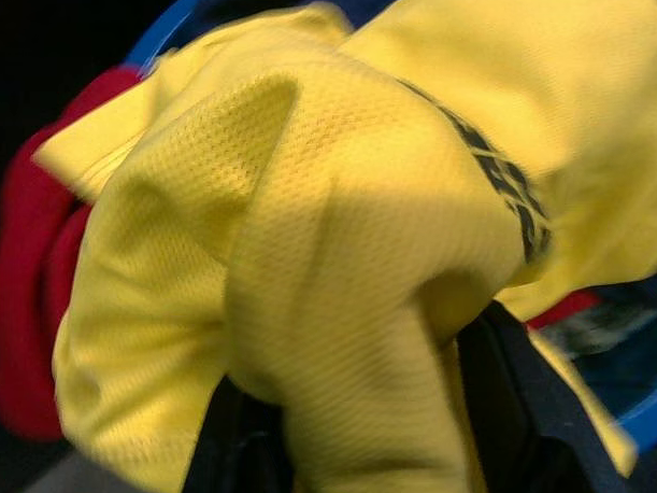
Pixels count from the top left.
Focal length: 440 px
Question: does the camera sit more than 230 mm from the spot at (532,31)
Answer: no

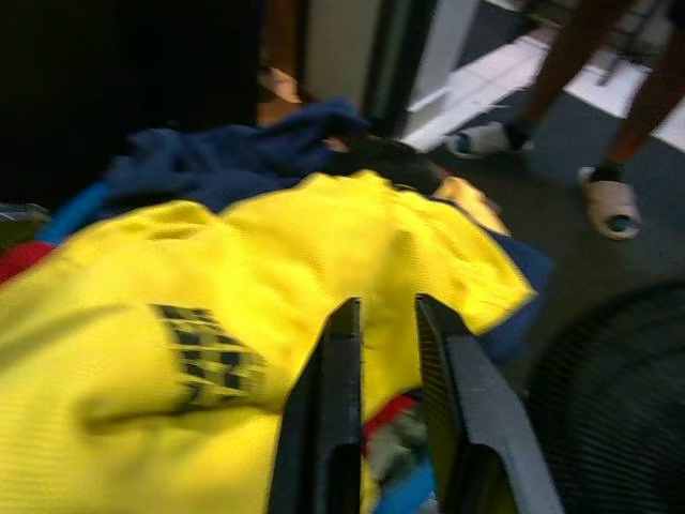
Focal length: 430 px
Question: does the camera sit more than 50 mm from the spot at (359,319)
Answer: yes

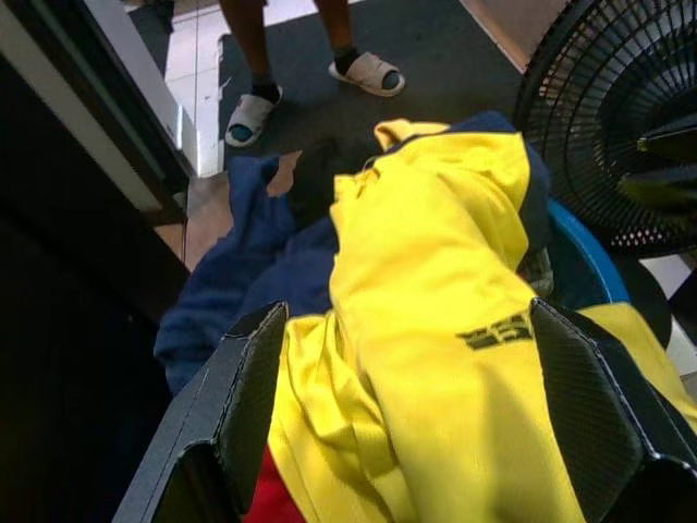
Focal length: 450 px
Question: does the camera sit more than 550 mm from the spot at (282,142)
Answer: yes

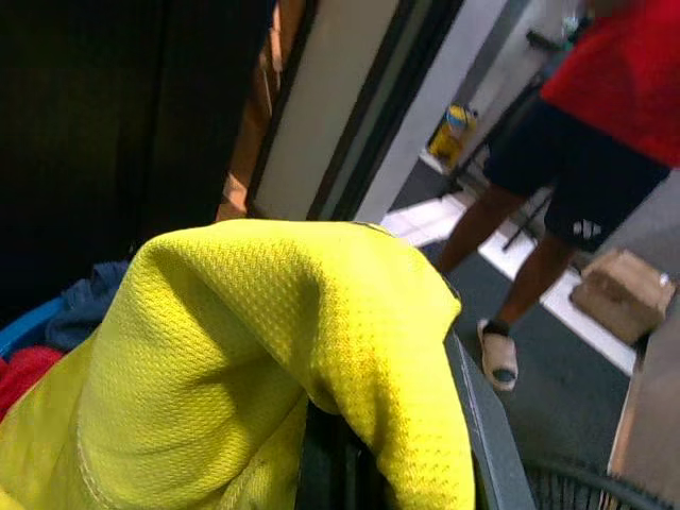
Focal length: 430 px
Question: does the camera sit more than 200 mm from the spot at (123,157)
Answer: yes

